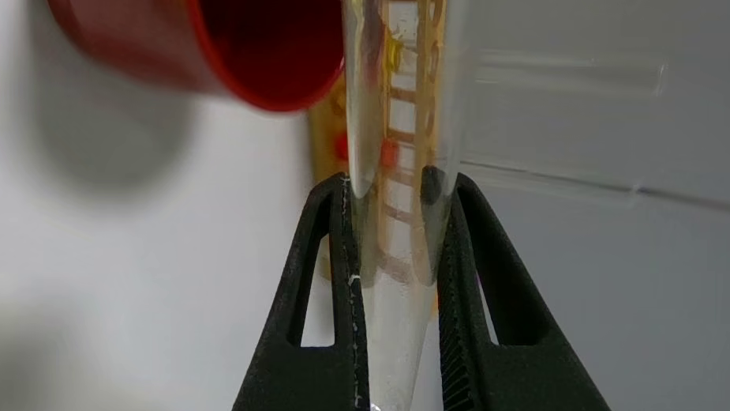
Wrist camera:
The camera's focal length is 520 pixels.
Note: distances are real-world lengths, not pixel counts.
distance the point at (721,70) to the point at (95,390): 44.8cm
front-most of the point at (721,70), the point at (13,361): the point at (13,361)
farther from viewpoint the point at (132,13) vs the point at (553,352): the point at (132,13)
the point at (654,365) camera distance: 49.7cm
